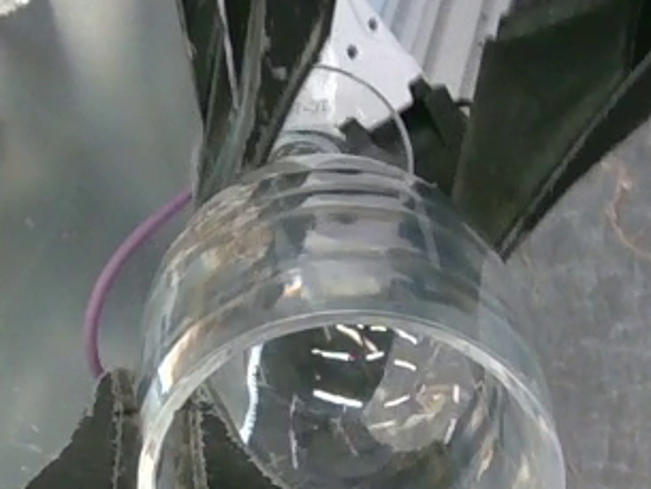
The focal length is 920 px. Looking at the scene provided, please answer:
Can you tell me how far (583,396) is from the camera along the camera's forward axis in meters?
0.555

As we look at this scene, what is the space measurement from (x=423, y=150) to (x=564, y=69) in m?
0.256

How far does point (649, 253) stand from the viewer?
60.4cm

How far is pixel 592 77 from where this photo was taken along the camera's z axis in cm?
21.5

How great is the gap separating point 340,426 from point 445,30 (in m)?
0.582

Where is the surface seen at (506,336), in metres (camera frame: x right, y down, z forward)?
(0.026, 0.014, 0.140)

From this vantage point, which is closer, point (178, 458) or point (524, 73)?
point (178, 458)

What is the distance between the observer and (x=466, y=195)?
24.8 centimetres

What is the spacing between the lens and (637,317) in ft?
1.906

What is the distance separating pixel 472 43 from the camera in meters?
0.705

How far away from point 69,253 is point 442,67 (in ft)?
0.981

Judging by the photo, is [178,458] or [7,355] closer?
[178,458]

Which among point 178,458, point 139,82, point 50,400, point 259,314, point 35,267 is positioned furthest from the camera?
point 139,82

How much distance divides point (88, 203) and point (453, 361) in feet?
1.704

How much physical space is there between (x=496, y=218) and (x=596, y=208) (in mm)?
408

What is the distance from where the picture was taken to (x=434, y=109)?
477mm

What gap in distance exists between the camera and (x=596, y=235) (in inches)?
24.08

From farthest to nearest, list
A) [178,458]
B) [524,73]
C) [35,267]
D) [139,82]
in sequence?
[139,82] > [35,267] > [524,73] > [178,458]

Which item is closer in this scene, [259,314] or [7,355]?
[259,314]

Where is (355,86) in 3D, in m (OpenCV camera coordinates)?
(0.013, -0.077, 0.466)

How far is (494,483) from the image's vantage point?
0.501 feet

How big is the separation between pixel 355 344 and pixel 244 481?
0.073m

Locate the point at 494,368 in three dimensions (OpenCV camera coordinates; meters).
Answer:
(0.023, 0.017, 0.133)
